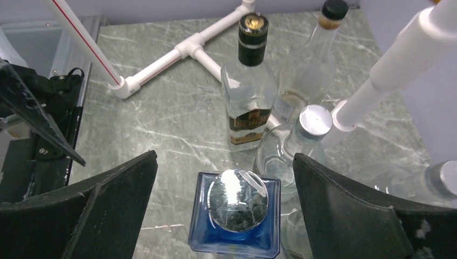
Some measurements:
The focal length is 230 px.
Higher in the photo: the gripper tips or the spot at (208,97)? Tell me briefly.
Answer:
In the photo, the spot at (208,97) appears higher than the gripper tips.
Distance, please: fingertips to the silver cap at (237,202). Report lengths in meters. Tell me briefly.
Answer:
The fingertips are 0.036m from the silver cap at (237,202).
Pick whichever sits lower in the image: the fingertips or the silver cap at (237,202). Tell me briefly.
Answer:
The silver cap at (237,202) is lower in the image.
